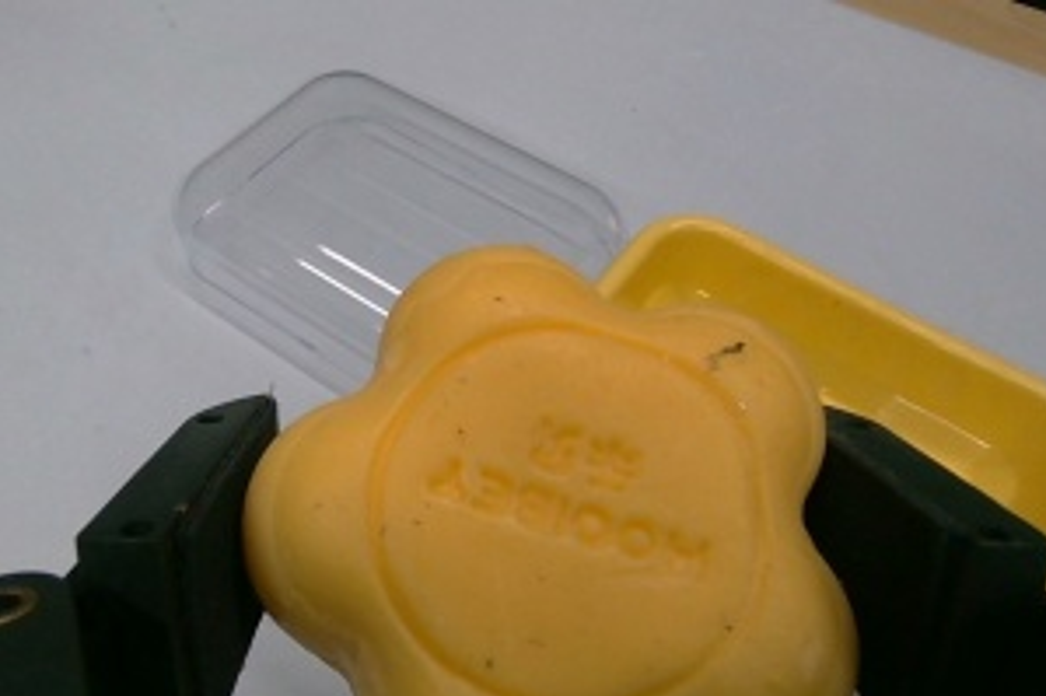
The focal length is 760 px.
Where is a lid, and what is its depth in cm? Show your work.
Pixel: (393, 211)
Edges: (198, 297), (515, 148)
Apparent size = sqrt((515 - 198)^2 + (297 - 148)^2) = 350 px
Physical size: about 12.6 cm
Depth = focal length * physical size / apparent size = 760 * 12.6 / 350 = 27.4 cm
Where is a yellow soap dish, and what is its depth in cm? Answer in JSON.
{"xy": [939, 375], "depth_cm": 20.0}
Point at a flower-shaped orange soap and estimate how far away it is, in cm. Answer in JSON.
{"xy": [550, 540], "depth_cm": 6.1}
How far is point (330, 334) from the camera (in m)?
0.24
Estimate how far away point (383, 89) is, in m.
0.30
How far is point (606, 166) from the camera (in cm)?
27.9
